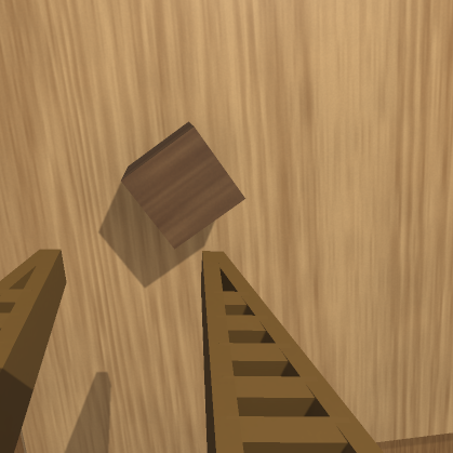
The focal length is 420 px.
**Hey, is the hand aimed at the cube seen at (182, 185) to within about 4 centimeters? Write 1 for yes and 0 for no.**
1

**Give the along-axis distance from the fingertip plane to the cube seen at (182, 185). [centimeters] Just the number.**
5.5

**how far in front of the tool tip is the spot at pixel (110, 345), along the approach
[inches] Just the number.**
2.3

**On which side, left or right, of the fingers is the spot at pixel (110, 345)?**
left

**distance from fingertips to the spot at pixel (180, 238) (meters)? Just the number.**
0.058

